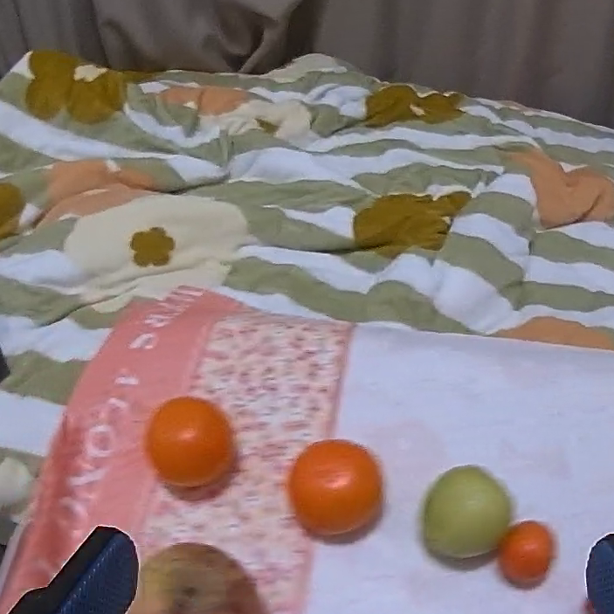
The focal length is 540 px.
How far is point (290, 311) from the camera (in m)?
0.676
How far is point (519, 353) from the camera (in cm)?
43.1
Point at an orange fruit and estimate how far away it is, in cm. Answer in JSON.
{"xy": [191, 447], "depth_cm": 30.8}
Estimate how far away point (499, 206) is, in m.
0.791
